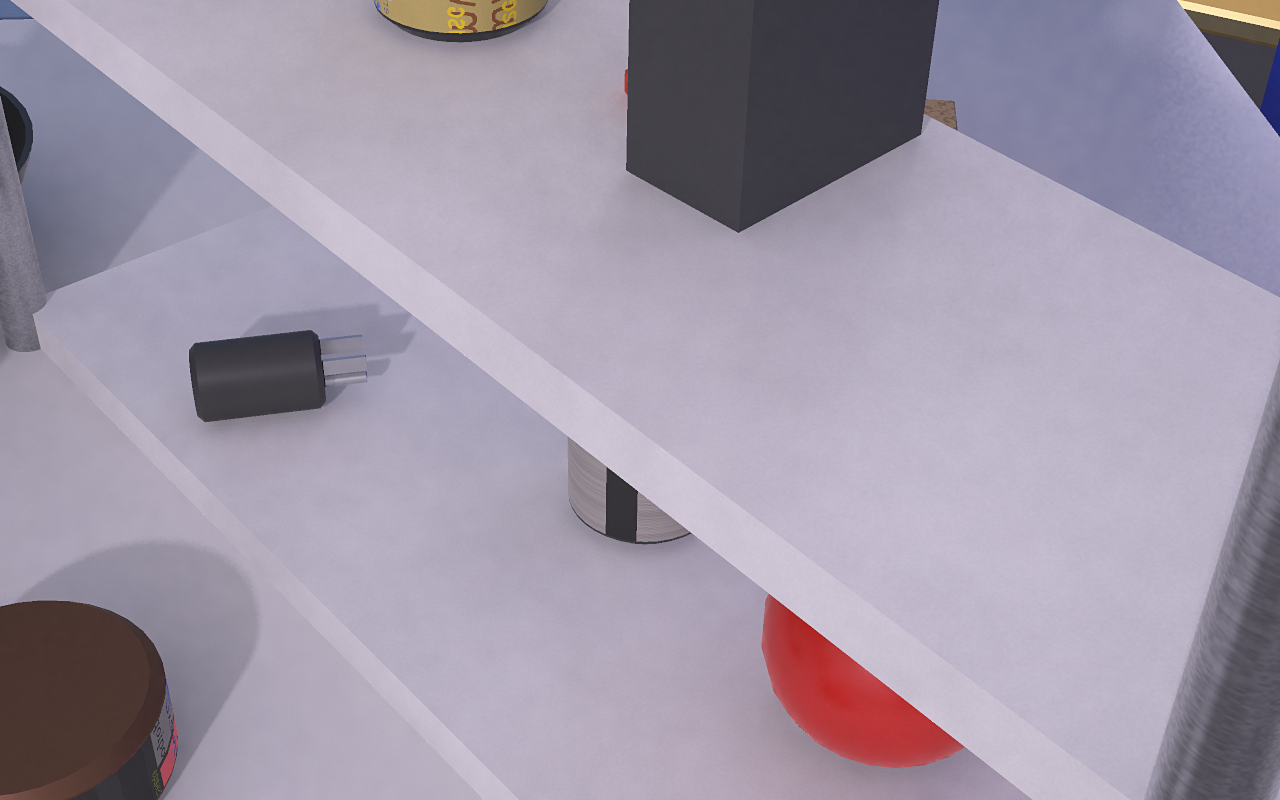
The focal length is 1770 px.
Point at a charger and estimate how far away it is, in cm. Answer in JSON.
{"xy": [270, 373], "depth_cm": 63.5}
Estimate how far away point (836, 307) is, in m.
0.420
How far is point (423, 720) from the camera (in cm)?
55.0
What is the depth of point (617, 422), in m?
0.388
